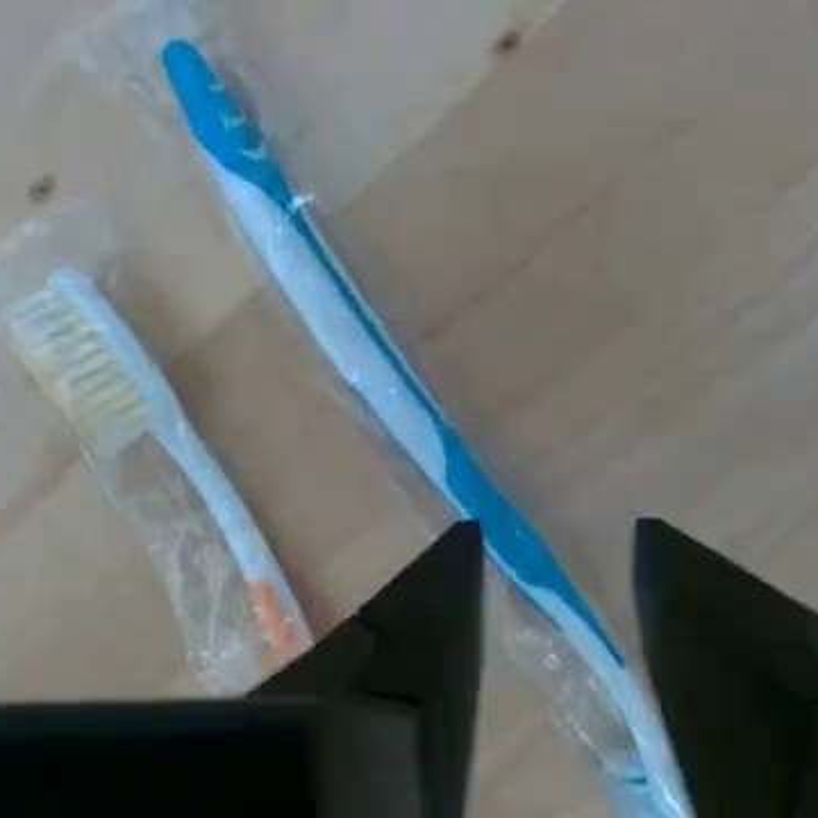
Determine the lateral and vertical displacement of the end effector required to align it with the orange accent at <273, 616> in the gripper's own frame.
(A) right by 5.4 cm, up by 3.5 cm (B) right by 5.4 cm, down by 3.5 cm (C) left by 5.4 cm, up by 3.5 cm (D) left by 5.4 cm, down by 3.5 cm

(D) left by 5.4 cm, down by 3.5 cm

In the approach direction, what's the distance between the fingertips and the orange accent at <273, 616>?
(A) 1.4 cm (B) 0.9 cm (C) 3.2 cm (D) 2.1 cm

(C) 3.2 cm

